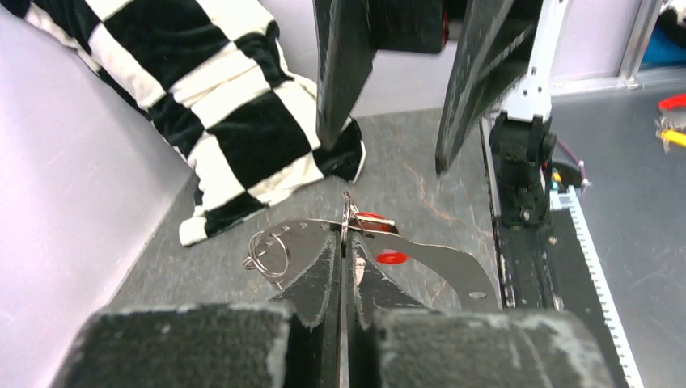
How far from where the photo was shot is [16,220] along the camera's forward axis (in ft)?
1.84

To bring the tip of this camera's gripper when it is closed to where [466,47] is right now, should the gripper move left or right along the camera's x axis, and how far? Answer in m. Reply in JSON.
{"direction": "right", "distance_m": 0.048}

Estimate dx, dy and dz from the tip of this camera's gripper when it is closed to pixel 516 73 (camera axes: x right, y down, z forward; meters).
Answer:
(0.085, -0.079, 0.023)

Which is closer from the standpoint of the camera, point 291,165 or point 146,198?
point 291,165

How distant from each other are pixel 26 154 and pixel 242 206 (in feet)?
1.19

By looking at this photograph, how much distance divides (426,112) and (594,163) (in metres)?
0.36

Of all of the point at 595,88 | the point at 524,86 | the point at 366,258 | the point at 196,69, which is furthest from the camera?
the point at 595,88

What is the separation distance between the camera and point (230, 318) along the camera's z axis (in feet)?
0.11

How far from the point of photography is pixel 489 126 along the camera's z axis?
71.6 cm

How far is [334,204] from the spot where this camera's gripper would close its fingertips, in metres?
0.55

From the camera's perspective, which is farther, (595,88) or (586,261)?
(595,88)

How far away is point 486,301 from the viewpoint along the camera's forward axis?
6.61 inches

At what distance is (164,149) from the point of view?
2.804 ft

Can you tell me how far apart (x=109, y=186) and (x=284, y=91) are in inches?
16.15

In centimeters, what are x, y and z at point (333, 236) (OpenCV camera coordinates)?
(-0.6, 1.7, 14.1)

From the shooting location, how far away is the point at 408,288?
20.94 inches

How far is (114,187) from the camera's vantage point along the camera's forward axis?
2.373 ft

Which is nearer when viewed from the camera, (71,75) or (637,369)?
(637,369)

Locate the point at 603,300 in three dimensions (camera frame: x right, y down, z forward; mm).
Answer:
(331, 137, 450)

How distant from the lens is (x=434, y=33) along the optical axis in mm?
185

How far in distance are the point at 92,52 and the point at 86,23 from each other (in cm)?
5.3

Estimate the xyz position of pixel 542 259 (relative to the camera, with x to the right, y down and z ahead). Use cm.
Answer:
(28.3, 9.3, 50.8)

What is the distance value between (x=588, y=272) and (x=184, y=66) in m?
0.74

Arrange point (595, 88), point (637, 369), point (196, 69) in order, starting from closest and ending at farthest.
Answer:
point (637, 369) < point (196, 69) < point (595, 88)

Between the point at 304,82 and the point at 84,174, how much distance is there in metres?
0.47

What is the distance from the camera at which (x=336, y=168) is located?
74.3 centimetres

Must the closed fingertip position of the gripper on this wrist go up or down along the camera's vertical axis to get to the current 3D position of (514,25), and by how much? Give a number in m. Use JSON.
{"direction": "up", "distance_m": 0.096}
